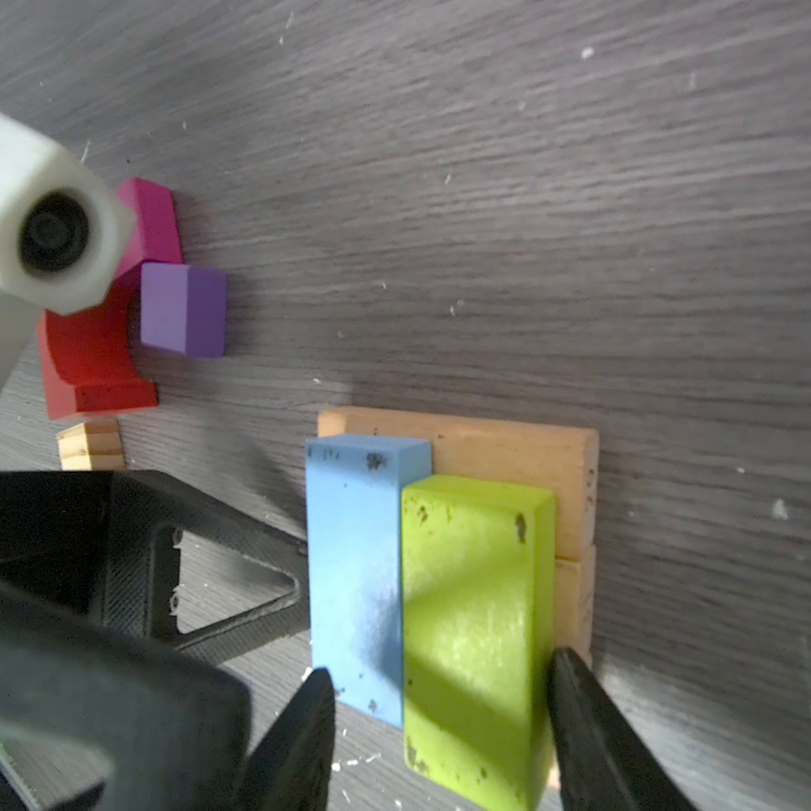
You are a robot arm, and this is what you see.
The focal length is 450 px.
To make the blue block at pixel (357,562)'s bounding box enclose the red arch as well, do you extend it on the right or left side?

left

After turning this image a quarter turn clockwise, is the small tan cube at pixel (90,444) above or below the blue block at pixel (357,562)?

above

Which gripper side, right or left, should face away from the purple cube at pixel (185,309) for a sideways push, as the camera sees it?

right

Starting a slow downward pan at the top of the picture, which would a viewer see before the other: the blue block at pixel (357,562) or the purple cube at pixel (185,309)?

the purple cube

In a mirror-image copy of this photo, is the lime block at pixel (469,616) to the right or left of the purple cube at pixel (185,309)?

left

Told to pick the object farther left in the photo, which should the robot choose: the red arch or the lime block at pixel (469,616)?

the red arch

